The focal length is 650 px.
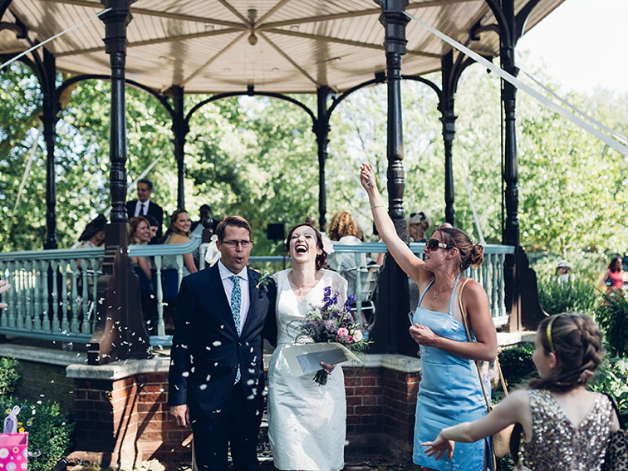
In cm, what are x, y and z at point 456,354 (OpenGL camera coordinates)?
(77, -64, -355)

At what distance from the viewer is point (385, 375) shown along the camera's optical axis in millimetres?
6449

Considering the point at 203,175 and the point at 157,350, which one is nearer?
the point at 157,350

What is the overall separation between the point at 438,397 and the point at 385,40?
4191mm

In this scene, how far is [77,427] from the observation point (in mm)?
6175

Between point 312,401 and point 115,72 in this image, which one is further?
point 115,72

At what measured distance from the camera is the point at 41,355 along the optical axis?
7.29 metres

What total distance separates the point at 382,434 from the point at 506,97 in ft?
15.5

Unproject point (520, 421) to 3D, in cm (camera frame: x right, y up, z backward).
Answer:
(84, -76, -268)

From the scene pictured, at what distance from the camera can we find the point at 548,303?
31.2 feet

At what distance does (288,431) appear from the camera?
4.07 meters

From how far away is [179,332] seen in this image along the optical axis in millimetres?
4202

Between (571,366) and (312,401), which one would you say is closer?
(571,366)

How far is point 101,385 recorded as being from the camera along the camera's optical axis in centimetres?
608

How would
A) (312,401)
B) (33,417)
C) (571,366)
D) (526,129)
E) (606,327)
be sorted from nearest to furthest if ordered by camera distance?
(571,366), (312,401), (33,417), (606,327), (526,129)

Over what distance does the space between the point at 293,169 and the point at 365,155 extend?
361cm

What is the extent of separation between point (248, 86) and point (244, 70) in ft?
2.67

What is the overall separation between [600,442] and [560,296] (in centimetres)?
727

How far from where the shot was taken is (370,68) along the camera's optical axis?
12.1m

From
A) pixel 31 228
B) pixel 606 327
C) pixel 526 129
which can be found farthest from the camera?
pixel 526 129

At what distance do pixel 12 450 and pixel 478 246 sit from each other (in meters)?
2.58

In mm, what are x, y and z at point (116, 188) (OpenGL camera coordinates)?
(-1978, 466, -6545)

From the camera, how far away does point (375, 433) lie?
6444 mm
